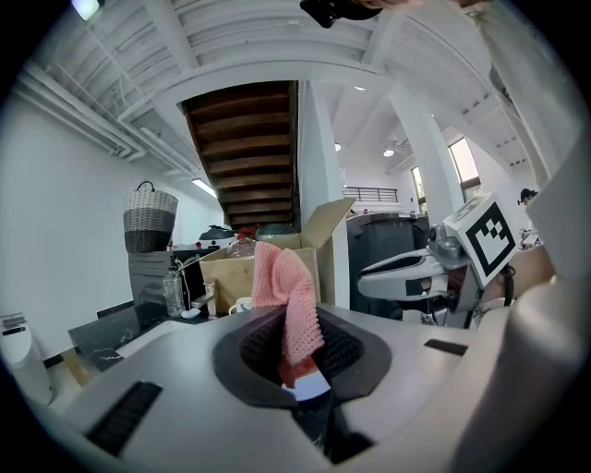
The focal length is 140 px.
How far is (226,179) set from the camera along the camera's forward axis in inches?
77.26

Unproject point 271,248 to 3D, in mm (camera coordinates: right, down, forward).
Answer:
(-21, 11, 123)

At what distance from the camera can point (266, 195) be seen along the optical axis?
222.5cm

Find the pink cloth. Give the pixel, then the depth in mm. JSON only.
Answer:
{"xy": [288, 294], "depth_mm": 104}

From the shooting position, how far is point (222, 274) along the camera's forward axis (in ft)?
1.81

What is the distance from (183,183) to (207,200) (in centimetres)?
95.6

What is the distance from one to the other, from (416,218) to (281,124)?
1686 millimetres

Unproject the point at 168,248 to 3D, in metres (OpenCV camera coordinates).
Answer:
(-0.973, 0.095, 0.846)

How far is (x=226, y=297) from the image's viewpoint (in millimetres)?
554

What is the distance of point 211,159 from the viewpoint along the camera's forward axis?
5.438 ft

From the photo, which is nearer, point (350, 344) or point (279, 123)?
point (350, 344)

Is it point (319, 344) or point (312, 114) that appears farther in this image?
point (312, 114)

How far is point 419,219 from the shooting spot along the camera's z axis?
1032 millimetres

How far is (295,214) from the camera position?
251.5 cm

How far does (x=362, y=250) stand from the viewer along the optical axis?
92.0 centimetres

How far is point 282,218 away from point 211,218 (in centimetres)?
240.4

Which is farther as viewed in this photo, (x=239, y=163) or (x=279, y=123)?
(x=239, y=163)

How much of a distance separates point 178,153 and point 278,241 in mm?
2345
